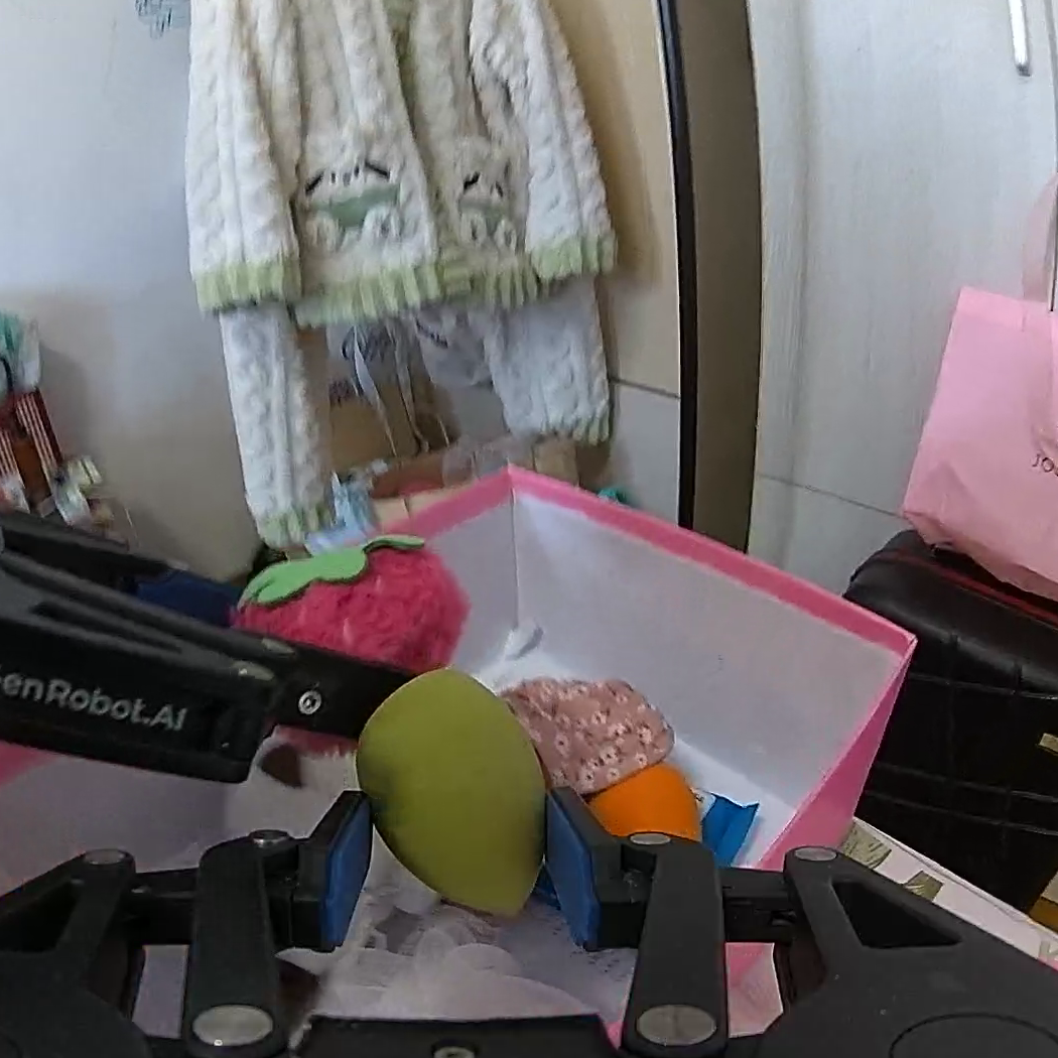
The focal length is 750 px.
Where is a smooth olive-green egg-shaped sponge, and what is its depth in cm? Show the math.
Location: (448, 769)
Edges: (395, 693), (527, 900)
Size in the image = √((527 - 395)² + (900 - 693)²) = 246 px
Real size ≈ 4.6 cm
Depth = focal length × real size / size in the image = 750 × 4.6 / 246 = 14.0 cm
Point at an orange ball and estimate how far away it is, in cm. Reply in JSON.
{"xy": [650, 800], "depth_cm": 25.0}
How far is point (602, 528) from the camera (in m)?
0.320
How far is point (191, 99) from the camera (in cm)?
65.9
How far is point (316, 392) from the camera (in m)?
0.957
